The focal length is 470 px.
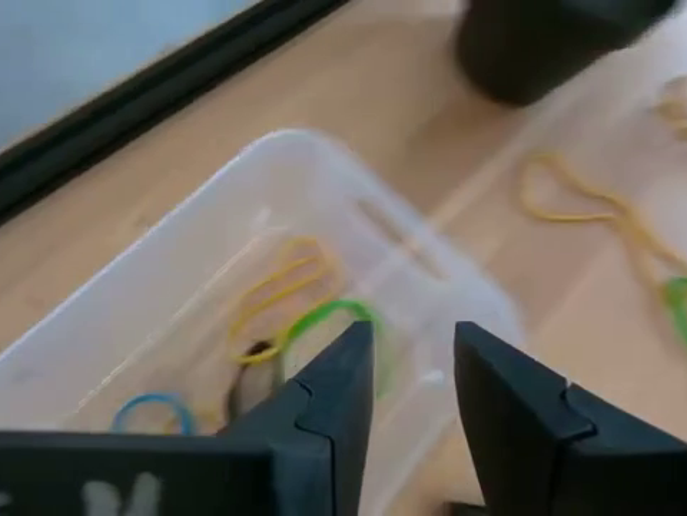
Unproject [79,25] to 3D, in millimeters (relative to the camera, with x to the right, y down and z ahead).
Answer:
(-157, -138, 279)

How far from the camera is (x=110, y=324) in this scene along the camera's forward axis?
0.768ft

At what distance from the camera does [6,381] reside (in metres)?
0.22

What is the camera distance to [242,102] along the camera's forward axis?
11.21 inches

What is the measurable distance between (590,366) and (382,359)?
0.430ft

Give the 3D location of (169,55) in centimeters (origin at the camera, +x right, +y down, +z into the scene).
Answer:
(-9.9, -11.6, 26.7)

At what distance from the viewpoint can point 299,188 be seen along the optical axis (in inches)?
10.84

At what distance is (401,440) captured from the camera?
0.799 ft

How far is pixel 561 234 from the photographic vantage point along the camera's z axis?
0.985 feet

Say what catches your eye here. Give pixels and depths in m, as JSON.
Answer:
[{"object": "bin", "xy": [327, 172], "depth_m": 0.282}]

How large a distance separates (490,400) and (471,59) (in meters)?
0.28

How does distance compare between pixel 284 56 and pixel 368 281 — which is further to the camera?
pixel 284 56

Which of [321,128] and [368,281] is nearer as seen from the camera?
[368,281]

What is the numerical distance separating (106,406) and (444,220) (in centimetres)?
21.0

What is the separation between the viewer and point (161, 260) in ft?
0.81

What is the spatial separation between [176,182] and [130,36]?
9.9 cm

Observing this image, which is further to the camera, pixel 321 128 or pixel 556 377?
pixel 321 128

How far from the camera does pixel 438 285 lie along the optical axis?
0.898ft
